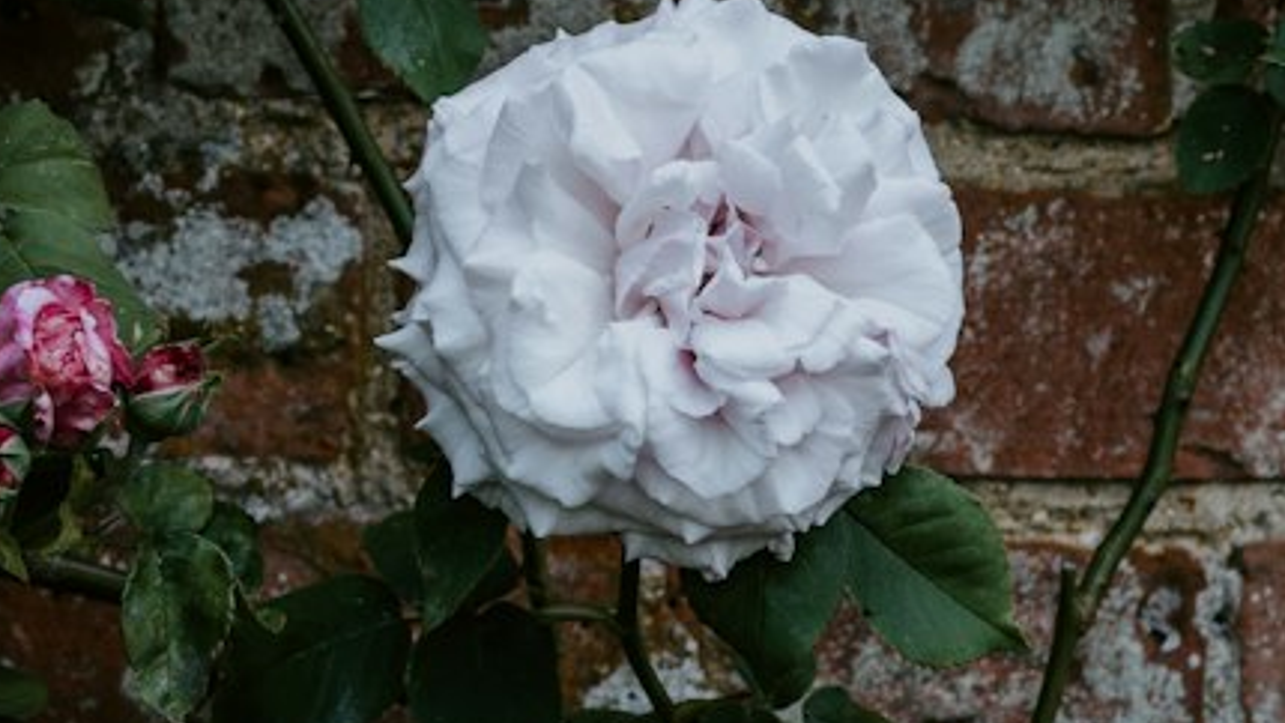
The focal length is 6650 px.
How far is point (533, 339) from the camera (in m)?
1.274
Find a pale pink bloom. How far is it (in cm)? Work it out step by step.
Pixel: (676, 279)
Edges: (431, 431), (921, 132)
Apparent size = sqrt((921 - 431)^2 + (431 - 132)^2) = 574 px
Real size ≈ 11.0 cm
Depth = focal length * real size / apparent size = 6650 * 11.0 / 574 = 127.4 cm
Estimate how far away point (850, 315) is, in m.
1.270
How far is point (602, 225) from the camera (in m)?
1.288
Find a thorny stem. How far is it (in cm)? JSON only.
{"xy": [1122, 542], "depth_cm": 144.1}
